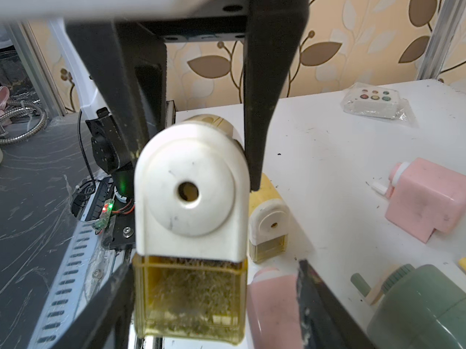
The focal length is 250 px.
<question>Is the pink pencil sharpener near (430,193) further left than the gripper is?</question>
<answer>No.</answer>
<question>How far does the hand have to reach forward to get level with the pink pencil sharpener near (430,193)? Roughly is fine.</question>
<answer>7 inches more.</answer>
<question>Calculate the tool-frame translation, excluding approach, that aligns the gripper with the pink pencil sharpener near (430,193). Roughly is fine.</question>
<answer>It's 9 inches to the right and 4 inches down in the gripper's frame.</answer>
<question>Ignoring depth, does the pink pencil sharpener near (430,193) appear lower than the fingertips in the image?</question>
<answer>No.</answer>
